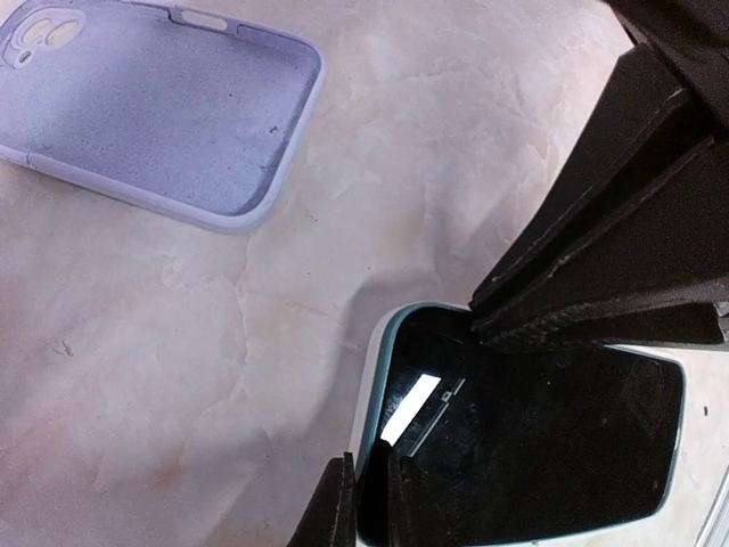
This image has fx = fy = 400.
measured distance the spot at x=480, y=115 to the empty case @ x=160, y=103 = 0.11m
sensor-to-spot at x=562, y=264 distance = 0.08m
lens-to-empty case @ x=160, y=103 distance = 0.11m
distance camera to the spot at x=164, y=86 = 0.11m
